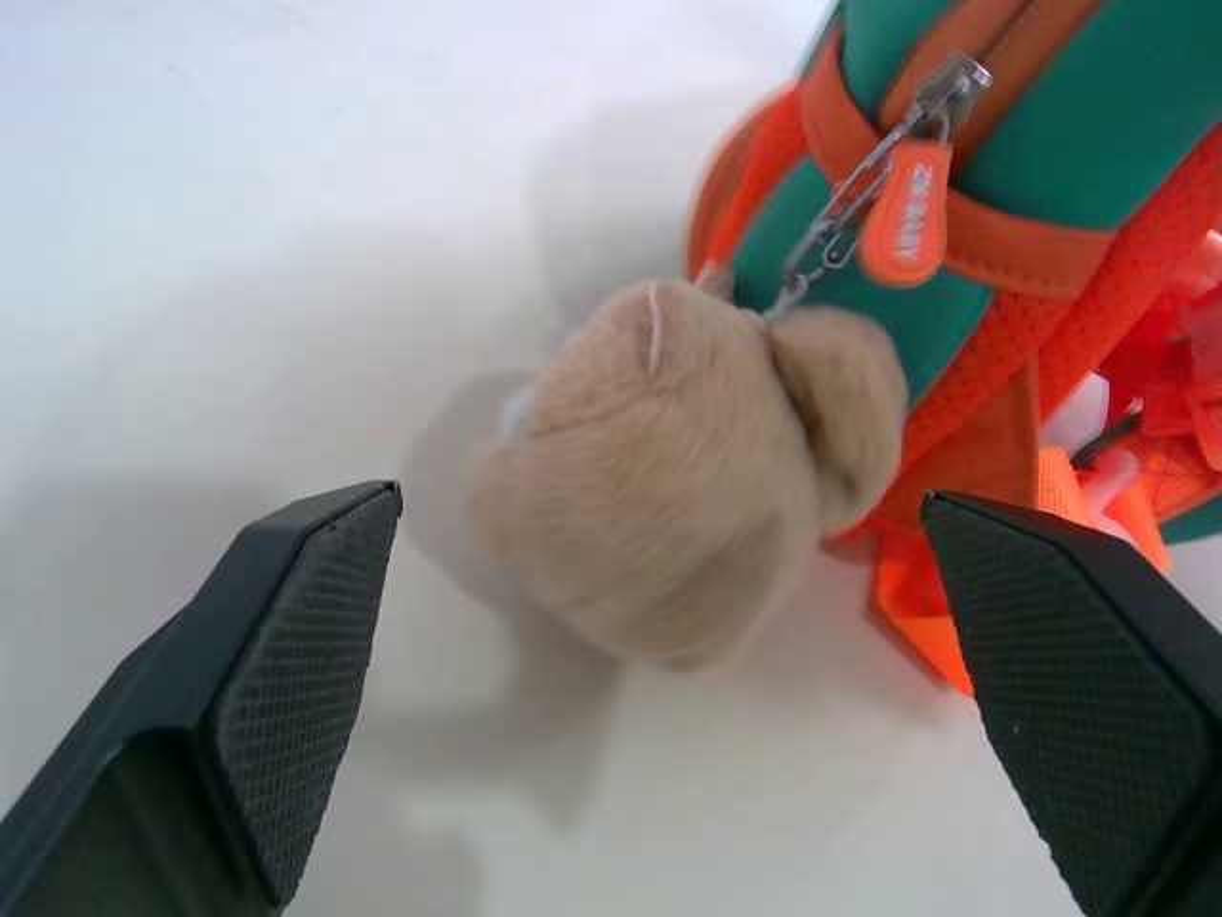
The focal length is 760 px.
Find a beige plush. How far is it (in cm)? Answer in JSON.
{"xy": [667, 470], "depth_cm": 12.1}
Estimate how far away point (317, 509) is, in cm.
8.7
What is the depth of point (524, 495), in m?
0.116
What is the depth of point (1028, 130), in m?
0.116
